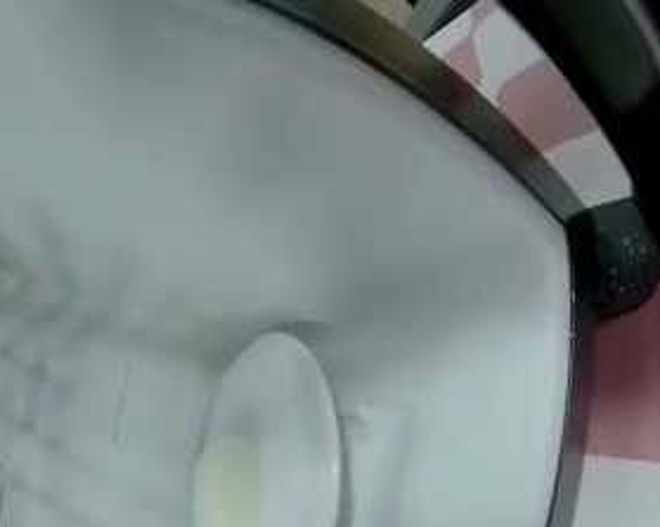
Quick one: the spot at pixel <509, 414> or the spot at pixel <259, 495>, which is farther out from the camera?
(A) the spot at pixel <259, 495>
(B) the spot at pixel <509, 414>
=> (A)
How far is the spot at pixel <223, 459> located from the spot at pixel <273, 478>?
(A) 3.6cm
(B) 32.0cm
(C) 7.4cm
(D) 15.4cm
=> (A)
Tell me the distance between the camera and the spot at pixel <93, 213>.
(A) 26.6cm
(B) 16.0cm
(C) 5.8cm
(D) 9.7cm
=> (D)
